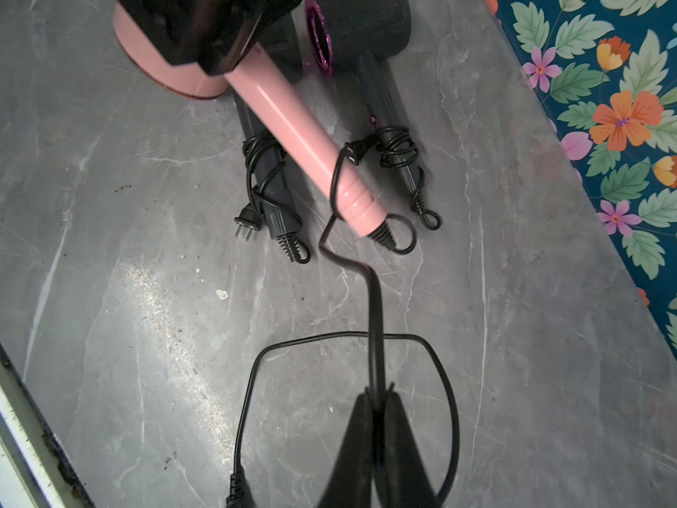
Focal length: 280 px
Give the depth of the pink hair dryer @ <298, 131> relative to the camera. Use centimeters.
21.6 cm
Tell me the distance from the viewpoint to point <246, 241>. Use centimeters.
35.1 cm
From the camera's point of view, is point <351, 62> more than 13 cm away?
Yes
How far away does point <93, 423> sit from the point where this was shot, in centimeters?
32.3 cm
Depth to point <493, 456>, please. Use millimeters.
356 mm
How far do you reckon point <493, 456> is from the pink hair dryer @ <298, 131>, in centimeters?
42.8 cm
